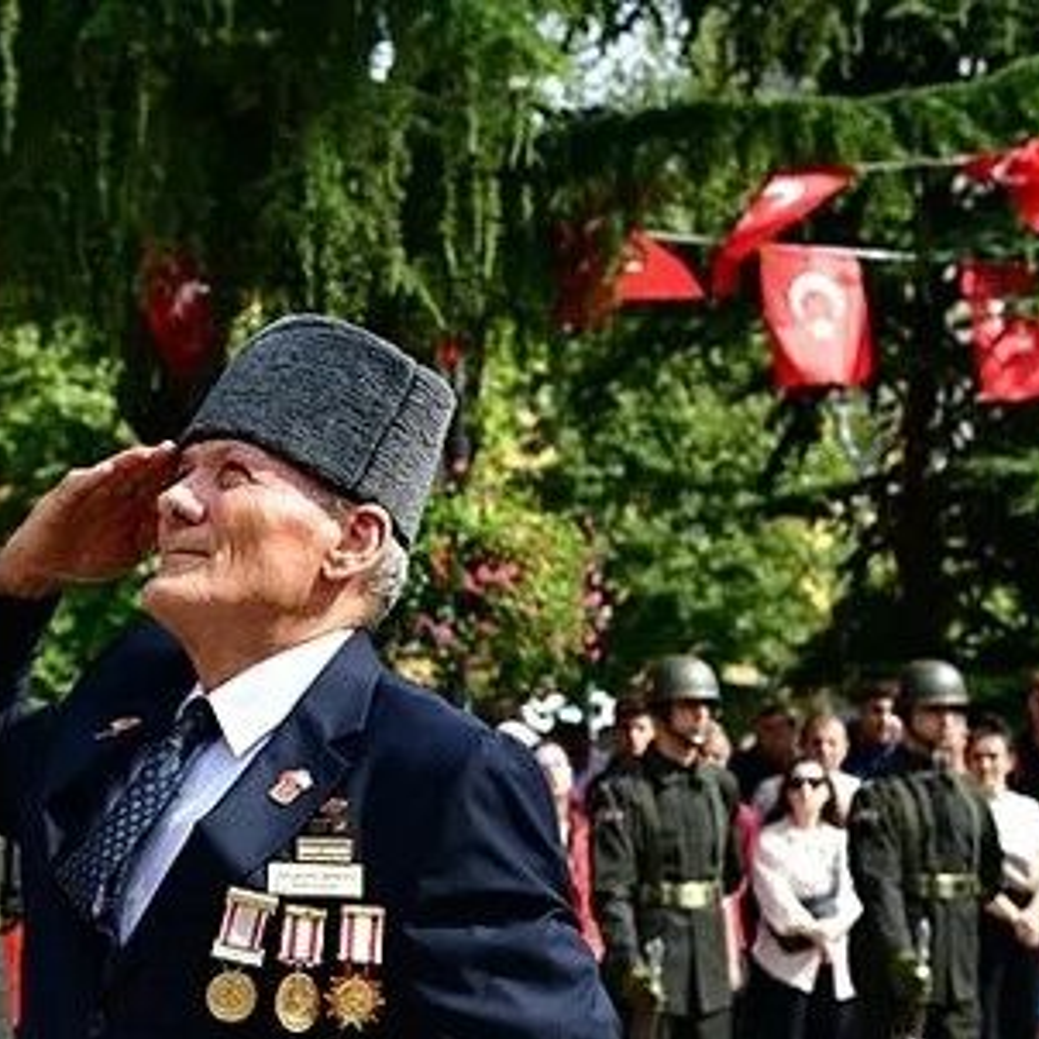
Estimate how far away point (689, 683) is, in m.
11.09
